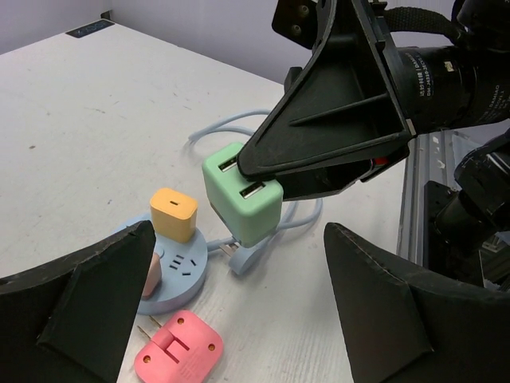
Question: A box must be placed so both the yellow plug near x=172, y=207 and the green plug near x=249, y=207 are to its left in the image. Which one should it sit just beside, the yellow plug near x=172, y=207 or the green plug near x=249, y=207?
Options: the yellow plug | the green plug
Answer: the green plug

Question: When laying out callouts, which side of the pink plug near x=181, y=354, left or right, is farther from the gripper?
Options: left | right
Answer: left

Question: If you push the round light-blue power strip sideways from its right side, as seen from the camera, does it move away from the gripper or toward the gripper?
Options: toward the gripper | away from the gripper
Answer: away from the gripper

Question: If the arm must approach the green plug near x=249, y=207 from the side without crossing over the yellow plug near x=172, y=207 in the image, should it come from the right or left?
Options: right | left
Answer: right

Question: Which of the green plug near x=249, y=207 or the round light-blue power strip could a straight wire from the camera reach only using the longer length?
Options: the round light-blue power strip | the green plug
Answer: the round light-blue power strip

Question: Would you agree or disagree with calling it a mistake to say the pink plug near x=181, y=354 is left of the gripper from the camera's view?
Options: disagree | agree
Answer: disagree

